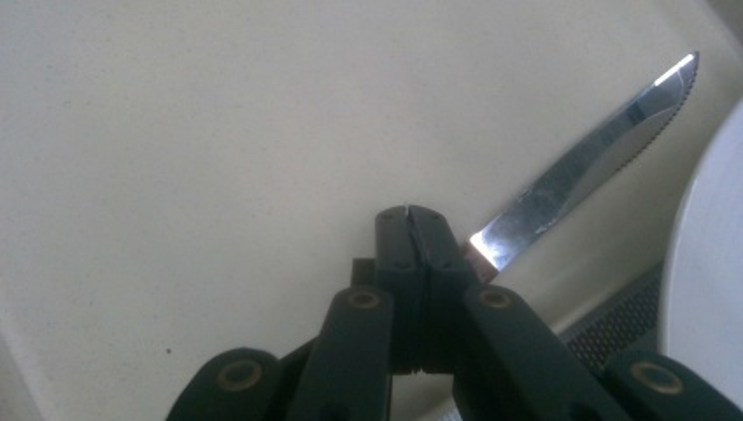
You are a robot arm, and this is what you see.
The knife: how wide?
0.015 m

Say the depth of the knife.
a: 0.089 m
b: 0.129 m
b

